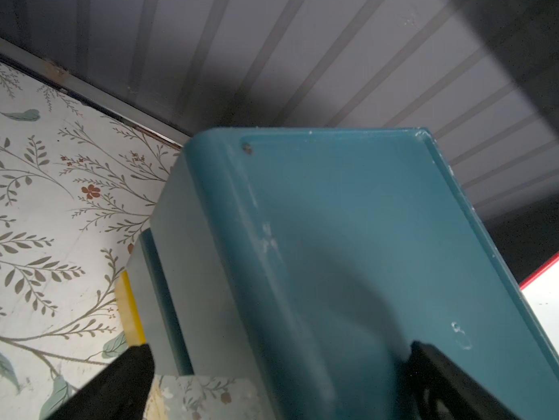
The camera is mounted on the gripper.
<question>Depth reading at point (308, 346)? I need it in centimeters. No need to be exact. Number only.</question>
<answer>7</answer>
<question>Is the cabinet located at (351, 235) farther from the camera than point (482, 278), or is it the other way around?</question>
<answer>point (482, 278)</answer>
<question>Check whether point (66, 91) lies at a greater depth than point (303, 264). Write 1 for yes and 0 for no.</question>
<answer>1</answer>
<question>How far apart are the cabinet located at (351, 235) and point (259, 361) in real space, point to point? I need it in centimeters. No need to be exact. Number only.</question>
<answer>5</answer>
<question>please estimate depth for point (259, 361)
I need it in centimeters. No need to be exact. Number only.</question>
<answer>7</answer>
